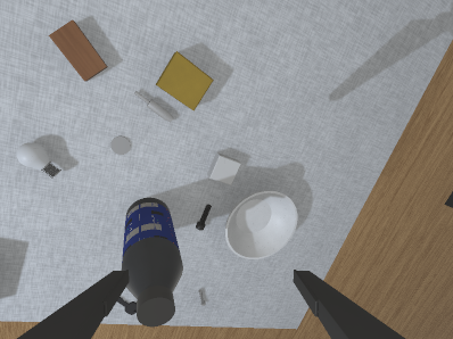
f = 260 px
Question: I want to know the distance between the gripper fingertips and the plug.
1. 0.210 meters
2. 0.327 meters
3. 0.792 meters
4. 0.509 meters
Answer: 1.

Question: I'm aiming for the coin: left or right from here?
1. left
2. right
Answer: 1.

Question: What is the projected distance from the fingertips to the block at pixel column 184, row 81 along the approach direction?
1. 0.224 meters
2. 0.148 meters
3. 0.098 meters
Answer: 2.

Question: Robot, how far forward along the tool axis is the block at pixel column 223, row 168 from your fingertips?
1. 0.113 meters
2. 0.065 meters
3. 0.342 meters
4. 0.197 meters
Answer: 4.

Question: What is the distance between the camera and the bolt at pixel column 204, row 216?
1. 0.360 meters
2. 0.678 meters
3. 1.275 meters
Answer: 1.

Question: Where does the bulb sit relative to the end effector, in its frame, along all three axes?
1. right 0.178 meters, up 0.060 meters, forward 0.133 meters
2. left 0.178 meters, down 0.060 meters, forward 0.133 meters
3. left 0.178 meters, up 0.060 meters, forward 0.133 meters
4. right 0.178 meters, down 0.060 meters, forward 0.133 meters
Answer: 3.

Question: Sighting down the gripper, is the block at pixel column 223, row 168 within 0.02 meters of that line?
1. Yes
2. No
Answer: 2.

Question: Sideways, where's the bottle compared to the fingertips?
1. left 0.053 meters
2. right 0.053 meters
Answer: 1.

